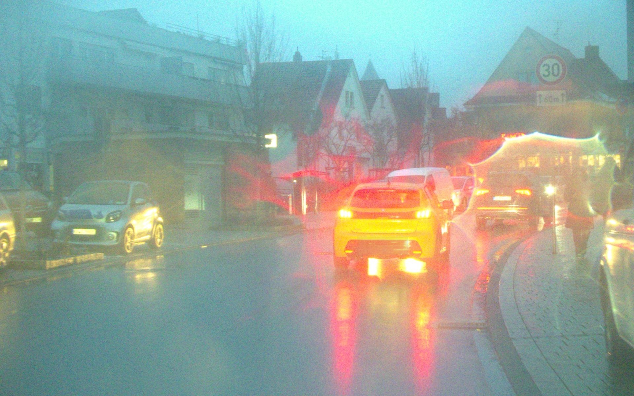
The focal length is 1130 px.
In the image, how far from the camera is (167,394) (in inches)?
306

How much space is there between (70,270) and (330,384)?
15.5 meters

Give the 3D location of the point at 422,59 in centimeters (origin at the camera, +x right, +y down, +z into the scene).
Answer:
(446, -556, 4699)

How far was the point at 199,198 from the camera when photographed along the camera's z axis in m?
37.6

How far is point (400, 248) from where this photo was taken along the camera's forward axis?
17.4 metres

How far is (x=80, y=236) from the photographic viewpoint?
2326cm

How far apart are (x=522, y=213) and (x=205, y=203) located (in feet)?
37.0

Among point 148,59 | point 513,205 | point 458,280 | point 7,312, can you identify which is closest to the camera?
point 7,312

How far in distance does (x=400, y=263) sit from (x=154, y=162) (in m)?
20.7

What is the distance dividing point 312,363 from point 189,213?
2762cm

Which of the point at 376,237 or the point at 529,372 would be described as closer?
the point at 529,372

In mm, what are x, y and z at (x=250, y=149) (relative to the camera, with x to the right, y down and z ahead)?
(-2290, -1569, 40401)

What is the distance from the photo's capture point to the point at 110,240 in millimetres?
23271

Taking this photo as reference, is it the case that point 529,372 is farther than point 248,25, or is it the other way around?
point 248,25

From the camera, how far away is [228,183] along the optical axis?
39.0m

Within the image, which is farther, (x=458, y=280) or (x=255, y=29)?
(x=255, y=29)

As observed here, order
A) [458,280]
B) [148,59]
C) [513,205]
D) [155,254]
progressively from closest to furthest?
1. [458,280]
2. [155,254]
3. [513,205]
4. [148,59]

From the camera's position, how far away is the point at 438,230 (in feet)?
57.3

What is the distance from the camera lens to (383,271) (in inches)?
684

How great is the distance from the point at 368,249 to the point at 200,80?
48915 mm

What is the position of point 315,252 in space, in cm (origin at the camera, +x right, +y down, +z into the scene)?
(1, 91, 1748)

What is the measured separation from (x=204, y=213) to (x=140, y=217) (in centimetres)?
1454

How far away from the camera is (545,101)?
20.9 m
